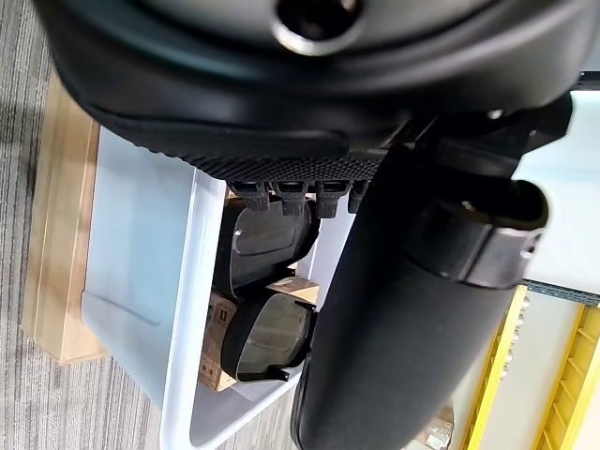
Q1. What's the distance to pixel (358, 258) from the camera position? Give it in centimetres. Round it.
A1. 7 centimetres.

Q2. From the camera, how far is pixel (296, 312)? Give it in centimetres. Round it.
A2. 49 centimetres.

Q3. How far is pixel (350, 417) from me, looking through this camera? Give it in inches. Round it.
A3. 3 inches.

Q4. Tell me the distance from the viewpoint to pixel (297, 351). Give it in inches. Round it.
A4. 21 inches.

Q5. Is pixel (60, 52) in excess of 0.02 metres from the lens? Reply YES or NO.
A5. YES.

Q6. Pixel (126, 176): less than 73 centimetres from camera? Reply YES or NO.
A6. YES.

